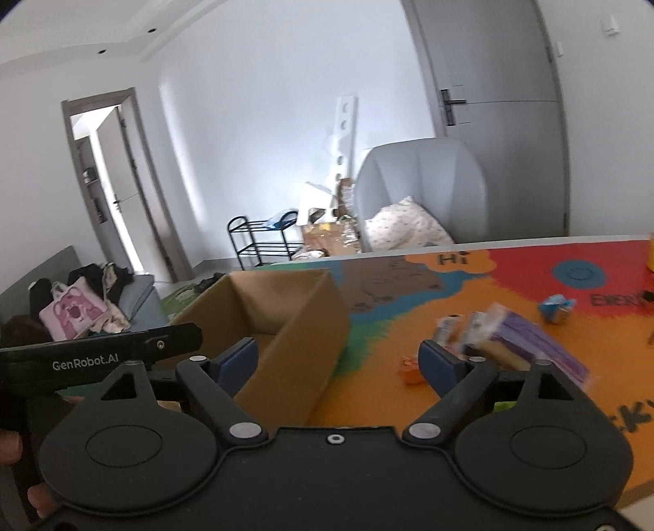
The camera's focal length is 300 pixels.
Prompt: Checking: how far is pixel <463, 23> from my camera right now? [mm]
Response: ~1294 millimetres

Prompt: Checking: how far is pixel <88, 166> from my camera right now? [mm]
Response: ~2775 millimetres

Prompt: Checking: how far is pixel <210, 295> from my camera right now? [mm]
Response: ~363 millimetres

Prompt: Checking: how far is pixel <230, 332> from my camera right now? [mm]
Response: ~389 millimetres

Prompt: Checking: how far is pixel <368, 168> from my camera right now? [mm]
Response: ~1089 millimetres

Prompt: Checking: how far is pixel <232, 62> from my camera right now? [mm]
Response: ~1893 millimetres

